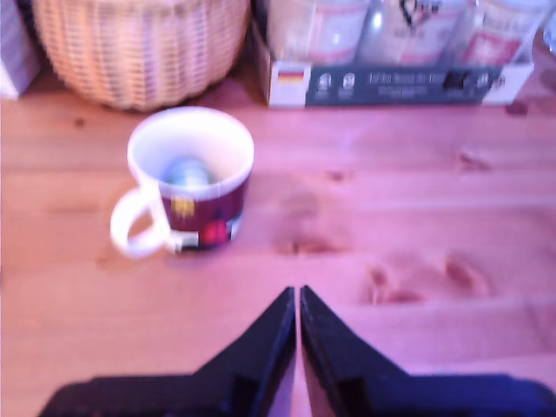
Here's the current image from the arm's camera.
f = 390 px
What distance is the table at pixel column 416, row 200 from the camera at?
Approximately 369 millimetres.
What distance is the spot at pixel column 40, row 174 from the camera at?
Approximately 337 millimetres.
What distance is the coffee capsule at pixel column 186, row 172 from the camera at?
Approximately 308 millimetres.
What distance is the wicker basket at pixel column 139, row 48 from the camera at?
Approximately 336 millimetres.
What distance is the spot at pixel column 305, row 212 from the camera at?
Approximately 345 millimetres.
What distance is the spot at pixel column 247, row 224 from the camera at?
Approximately 329 millimetres.
